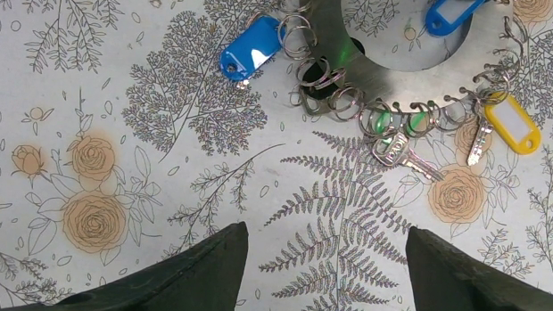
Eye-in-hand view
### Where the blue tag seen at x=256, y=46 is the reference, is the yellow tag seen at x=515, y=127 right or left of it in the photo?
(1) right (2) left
1

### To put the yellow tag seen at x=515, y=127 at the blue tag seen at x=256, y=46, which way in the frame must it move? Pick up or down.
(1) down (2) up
2

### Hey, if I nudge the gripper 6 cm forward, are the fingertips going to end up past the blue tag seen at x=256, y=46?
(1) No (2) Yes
1

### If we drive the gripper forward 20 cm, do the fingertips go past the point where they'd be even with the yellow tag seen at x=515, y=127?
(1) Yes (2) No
1

